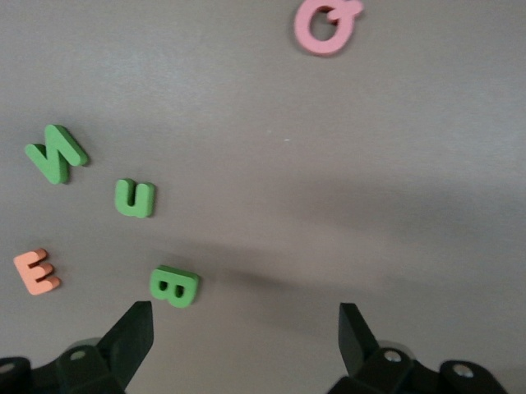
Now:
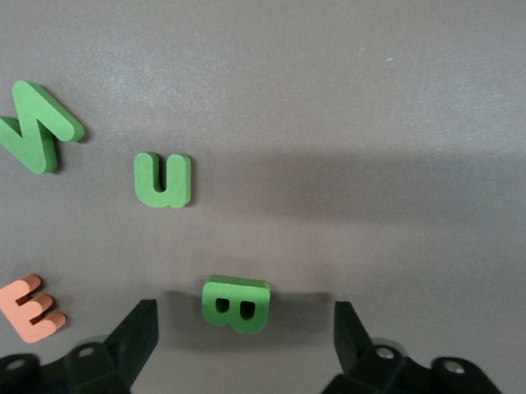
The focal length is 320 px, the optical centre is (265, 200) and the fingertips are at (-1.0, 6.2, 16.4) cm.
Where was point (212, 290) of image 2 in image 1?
[157, 274]
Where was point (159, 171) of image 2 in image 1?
[132, 192]
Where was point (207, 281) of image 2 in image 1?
[155, 268]
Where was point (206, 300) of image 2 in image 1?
[153, 280]
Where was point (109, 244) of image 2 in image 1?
[95, 235]
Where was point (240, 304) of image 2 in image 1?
[175, 286]
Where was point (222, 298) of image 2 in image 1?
[163, 281]
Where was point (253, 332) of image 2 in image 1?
[183, 306]
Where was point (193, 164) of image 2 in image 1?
[155, 190]
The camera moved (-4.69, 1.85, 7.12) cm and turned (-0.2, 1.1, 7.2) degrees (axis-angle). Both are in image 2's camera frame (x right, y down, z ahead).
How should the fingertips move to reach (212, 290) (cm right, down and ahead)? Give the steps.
Match in image 1: (157, 274)
Lens distortion: small
Corrected for the turn = (157, 274) rotated by (0.2, -1.1, -7.2) degrees = (160, 287)
Disparity in x = 160 - 212 = -52 px
Pixels from centre = 160 - 265 = -105 px
Depth = (focal length * move right - pixels from centre * move ahead) / disparity = (320 * (-4.69) - (-105) * 7.12) / (-52) = (-1500.8 - (-747.6)) / (-52) = -753.2 / (-52) = 14.5 cm
Right of the camera = (x - centre x) * depth / focal length = (212 - 265) * 14.5 / 320 = -2.4 cm
Down from the camera = (y - centre y) * depth / focal length = (290 - 200) * 14.5 / 320 = 4.1 cm
From the fingertips = (right, down, depth) - fingertips = (-2.4, 4.1, 14.5) - (-1.0, 6.2, 16.4) = (-1.4, -2.1, -1.9) cm
Between the fingers? no
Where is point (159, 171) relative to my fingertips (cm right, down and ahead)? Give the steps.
Match in image 1: (132, 192)
Lens distortion: small
Corrected for the turn = (132, 192) rotated by (0.2, -1.1, -7.2) degrees = (125, 208)
Disparity in y = 208 - 171 = 37 px
Pixels from centre = 208 - 200 = 8 px
Depth = (focal length * move down - pixels from centre * move ahead) / disparity = (320 * 1.85 - 8 * 7.12) / 37 = (592 - 56.96) / 37 = 535.04 / 37 = 14.5 cm
Right of the camera = (x - centre x) * depth / focal length = (159 - 265) * 14.5 / 320 = -4.8 cm
Down from the camera = (y - centre y) * depth / focal length = (171 - 200) * 14.5 / 320 = -1.3 cm
From the fingertips = (right, down, depth) - fingertips = (-4.8, -1.3, 14.5) - (-1.0, 6.2, 16.4) = (-3.8, -7.5, -1.9) cm
Between the fingers? no
